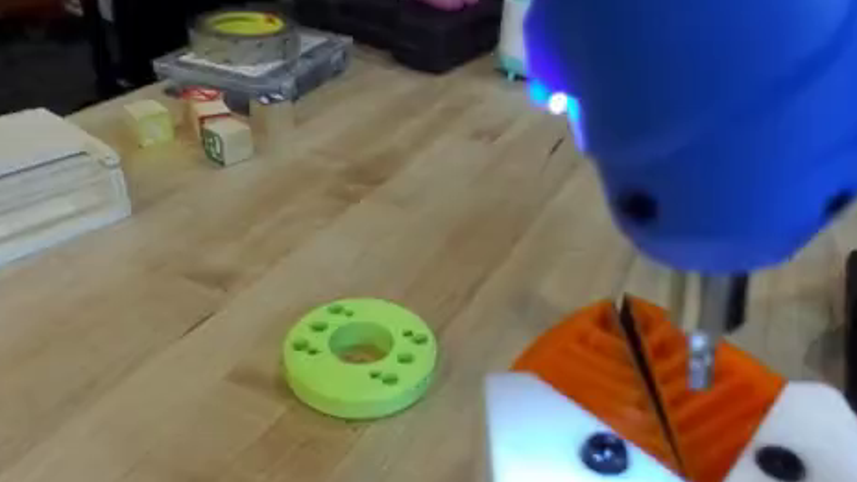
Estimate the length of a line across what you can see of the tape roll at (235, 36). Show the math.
Actual span ≈ 10.7 cm
Opposite edges: (191, 37), (298, 37)
Span in pixels = 298 - 191 = 107 px
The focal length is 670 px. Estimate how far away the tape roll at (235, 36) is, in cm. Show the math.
Depth = focal length × actual span / span in pixels = 670 × 10.7 / 107 = 67.0 cm
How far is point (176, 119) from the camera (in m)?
0.652
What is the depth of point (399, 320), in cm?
41.1
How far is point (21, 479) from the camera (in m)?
0.323
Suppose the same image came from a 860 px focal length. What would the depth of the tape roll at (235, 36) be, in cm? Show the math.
Depth = focal length × actual span / span in pixels = 860 × 10.7 / 107 = 86.0 cm
